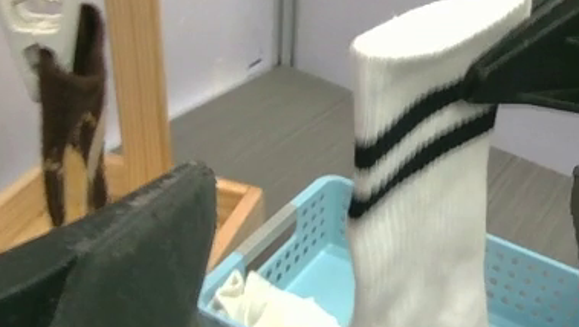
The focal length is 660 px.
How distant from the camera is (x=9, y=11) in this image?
21.5 cm

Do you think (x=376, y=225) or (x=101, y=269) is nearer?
(x=101, y=269)

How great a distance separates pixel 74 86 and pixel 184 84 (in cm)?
73.5

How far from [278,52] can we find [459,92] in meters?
0.904

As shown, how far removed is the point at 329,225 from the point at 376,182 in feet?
1.679

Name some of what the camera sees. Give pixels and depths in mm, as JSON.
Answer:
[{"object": "white sock", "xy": [420, 307], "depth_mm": 217}]

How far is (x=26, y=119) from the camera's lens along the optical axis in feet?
2.576

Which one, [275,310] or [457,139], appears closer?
[457,139]

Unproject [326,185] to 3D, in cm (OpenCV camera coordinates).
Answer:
(3.8, 2.1, 66.4)

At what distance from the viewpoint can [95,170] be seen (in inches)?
11.07

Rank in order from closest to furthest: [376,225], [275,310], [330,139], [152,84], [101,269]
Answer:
[101,269] < [376,225] < [275,310] < [152,84] < [330,139]

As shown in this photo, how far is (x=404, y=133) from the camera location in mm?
178

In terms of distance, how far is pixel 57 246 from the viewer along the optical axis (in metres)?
0.102

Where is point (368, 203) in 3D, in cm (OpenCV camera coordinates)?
(2.3, 1.1, 18.6)

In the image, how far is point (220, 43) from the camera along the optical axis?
975 mm

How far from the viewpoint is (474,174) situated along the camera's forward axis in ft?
0.699

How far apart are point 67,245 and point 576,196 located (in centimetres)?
10.0

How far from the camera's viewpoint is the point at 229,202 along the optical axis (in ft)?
2.327
